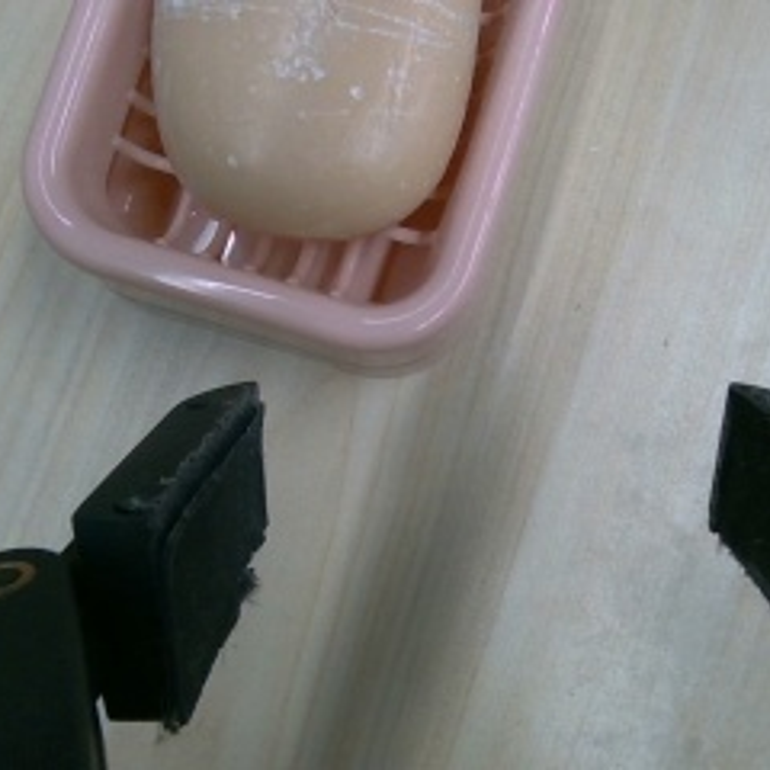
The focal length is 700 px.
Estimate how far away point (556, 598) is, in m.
0.151
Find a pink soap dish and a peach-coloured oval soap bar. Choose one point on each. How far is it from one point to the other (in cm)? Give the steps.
Pink soap dish: pixel (370, 319), depth ~ 12.3 cm
Peach-coloured oval soap bar: pixel (309, 88), depth ~ 11.2 cm
Difference in the image plane ~ 3.8 cm
Depth difference = 12.3 - 11.2 = 1.1 cm
Total distance = sqrt(difference in the image plane**2 + depth difference**2) = sqrt(3.8**2 + 1.1**2) = 4.0 cm
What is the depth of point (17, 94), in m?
0.155
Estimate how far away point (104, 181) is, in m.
0.131
